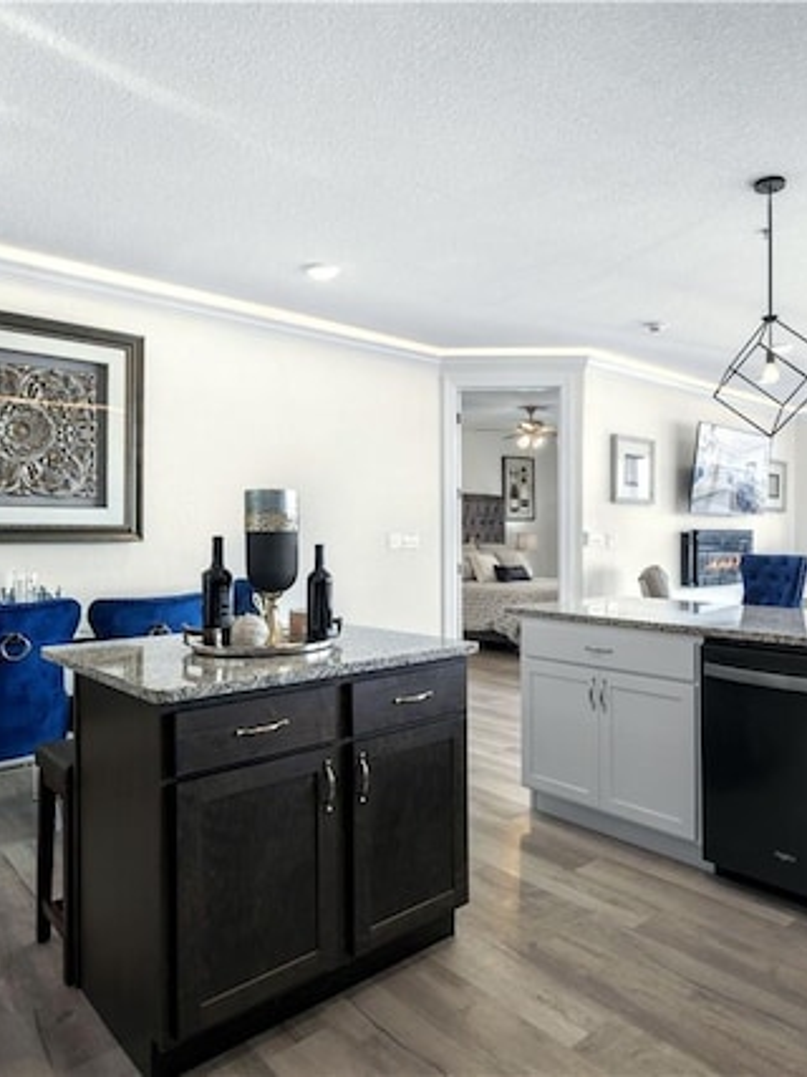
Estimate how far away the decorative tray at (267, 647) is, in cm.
203.5
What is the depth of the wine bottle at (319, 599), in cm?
218.4
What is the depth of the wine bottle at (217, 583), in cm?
209.0
